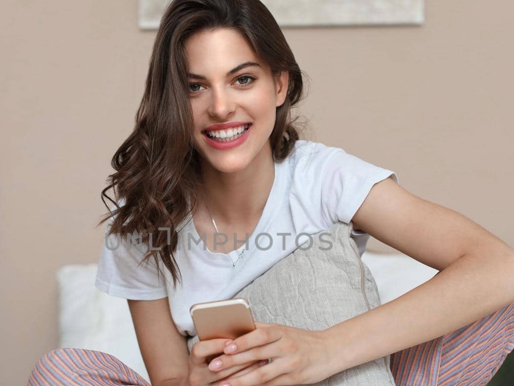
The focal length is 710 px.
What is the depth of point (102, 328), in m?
2.07
